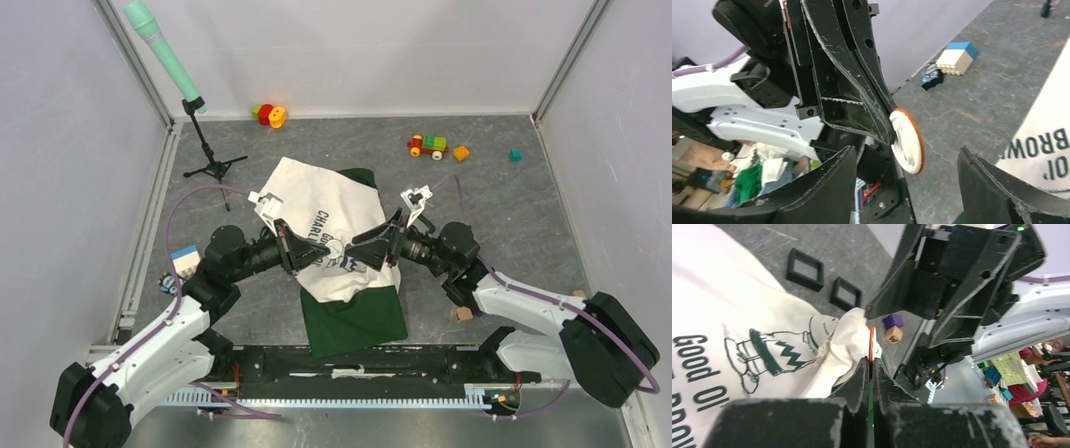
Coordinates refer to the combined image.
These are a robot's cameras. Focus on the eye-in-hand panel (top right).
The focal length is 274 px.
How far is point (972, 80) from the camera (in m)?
0.516
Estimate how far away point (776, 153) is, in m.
0.831
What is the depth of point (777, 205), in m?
0.071
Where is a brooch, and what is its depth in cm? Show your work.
Location: (905, 140)
Edge pixels: (900, 108), (913, 174)
Size in pixels = sqrt((913 - 900)**2 + (174 - 108)**2) = 67 px
Actual size ~ 4.1 cm
Distance from the camera = focal length * actual size / size in pixels = 274 * 4.1 / 67 = 16.8 cm
